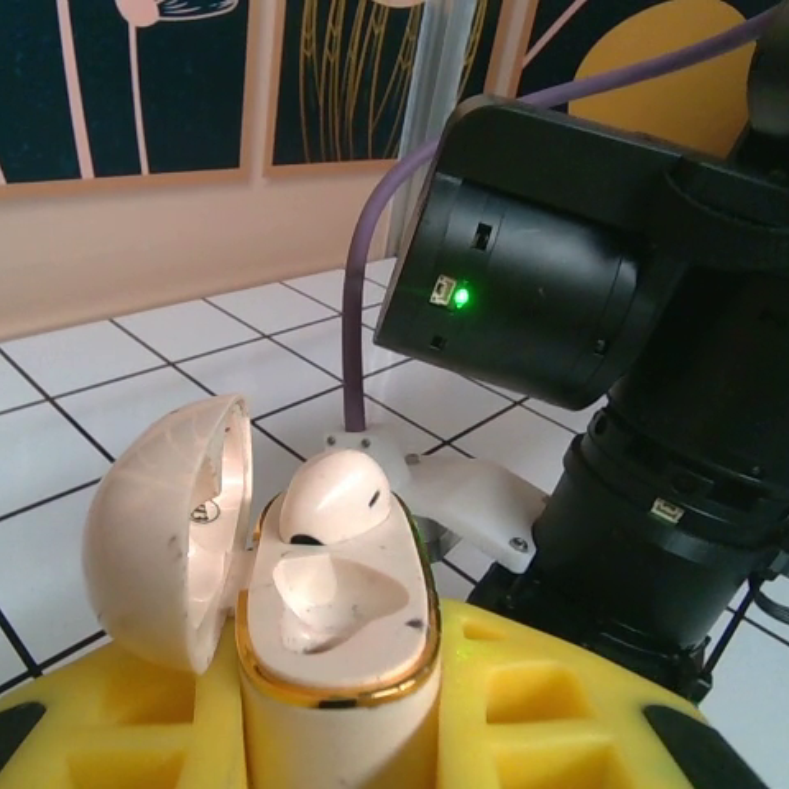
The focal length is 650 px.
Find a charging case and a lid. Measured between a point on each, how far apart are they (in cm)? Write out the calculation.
Charging case: pixel (334, 620), depth ≈ 7.4 cm
Lid: pixel (166, 530), depth ≈ 6.4 cm
Difference across the image ≈ 2.1 cm
Depth difference = 7.4 - 6.4 = 1.0 cm
Total distance = sqrt(difference across the image^2 + depth difference^2) = sqrt(2.1^2 + 1.0^2) = 2.3 cm
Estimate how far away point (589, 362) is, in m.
0.153
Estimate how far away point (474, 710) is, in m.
0.063
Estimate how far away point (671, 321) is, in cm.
16.6
